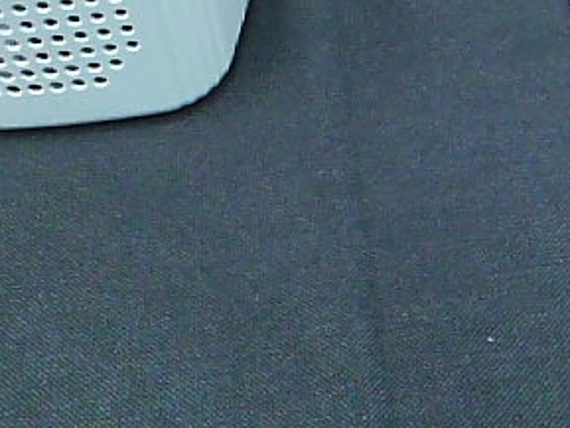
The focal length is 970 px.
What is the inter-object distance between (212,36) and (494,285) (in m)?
0.17

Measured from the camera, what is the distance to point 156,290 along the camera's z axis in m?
0.42

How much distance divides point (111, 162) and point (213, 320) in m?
0.10

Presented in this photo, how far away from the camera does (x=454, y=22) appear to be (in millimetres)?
495

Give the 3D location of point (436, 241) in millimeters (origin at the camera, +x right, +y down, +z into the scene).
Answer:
(66, 12, 419)

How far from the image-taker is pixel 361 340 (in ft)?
1.30

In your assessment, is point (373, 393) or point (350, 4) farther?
point (350, 4)

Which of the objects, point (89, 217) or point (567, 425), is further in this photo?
point (89, 217)

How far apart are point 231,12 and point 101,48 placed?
75mm

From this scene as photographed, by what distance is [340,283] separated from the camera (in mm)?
414

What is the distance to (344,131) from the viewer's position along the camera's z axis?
46.3 centimetres

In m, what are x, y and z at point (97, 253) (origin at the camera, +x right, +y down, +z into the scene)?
(-0.083, 0.017, 0.440)

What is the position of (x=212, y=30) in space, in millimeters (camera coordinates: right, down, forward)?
(-34, -86, 455)

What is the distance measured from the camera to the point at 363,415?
1.242 feet

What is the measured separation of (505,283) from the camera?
403 mm

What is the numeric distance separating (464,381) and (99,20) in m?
0.21

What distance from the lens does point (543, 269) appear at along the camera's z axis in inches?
15.93

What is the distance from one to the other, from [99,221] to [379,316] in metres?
0.14

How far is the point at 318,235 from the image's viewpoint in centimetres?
43.0

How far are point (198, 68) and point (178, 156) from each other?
0.04 meters
